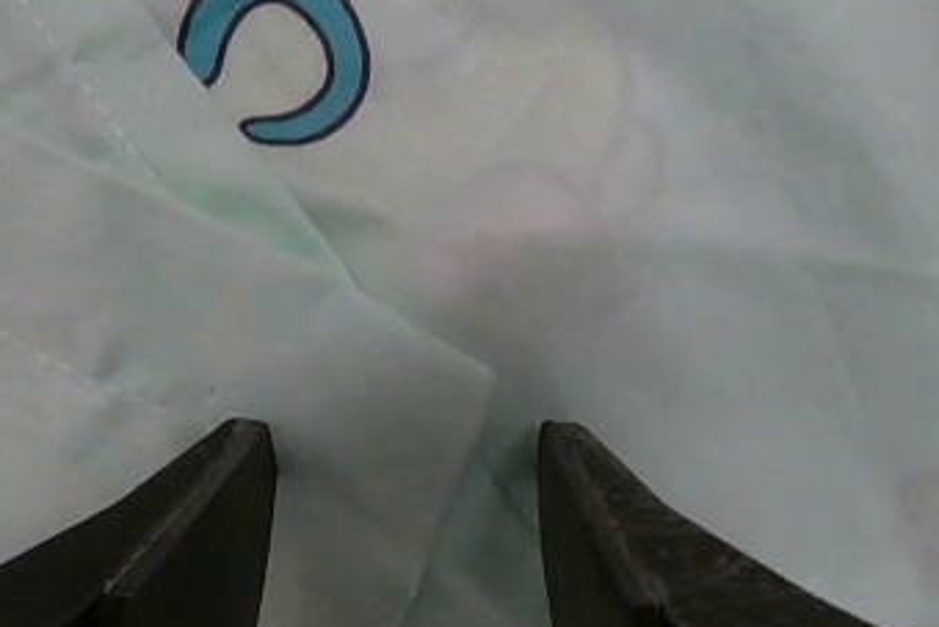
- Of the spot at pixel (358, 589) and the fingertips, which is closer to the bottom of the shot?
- The spot at pixel (358, 589)
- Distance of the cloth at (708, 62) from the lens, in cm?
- 13.7 centimeters
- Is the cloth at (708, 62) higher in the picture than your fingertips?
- Yes
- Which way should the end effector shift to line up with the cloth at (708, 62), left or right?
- Right
